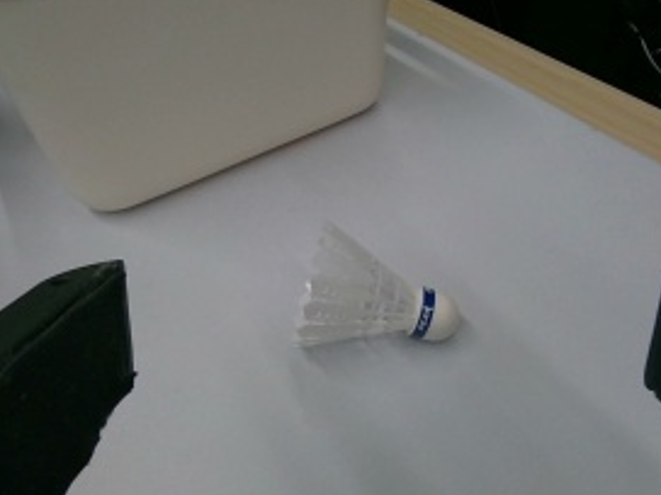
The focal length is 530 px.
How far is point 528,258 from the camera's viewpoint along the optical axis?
0.996 ft

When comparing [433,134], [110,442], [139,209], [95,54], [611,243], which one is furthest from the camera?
[433,134]

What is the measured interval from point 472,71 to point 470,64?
1.2 centimetres

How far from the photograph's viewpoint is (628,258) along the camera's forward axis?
11.81 inches

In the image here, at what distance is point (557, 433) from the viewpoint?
0.231m

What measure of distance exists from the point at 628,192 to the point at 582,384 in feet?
0.503

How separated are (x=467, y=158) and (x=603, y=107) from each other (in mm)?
159

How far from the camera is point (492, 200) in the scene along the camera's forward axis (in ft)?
1.113

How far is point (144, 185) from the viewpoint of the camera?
1.096ft

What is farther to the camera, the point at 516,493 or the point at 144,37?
the point at 144,37

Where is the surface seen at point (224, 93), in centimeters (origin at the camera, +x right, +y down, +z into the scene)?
(-6.5, -9.5, 32.2)

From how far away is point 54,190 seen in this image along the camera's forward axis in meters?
0.365

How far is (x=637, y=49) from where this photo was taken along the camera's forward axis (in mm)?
1362

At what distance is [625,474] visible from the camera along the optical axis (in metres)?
0.218

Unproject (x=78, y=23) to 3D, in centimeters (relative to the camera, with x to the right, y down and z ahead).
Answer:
(-12.1, -10.9, 25.2)

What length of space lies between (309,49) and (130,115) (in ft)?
0.393

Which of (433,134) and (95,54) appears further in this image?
(433,134)

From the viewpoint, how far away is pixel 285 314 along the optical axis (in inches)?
11.12

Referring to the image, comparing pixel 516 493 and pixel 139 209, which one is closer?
pixel 516 493

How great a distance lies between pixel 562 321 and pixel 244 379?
0.165 meters

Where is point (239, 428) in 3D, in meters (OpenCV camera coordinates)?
(-0.041, 0.082, 0.241)

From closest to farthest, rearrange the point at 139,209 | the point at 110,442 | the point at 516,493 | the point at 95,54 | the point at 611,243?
the point at 516,493
the point at 110,442
the point at 95,54
the point at 611,243
the point at 139,209

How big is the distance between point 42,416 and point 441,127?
14.43 inches
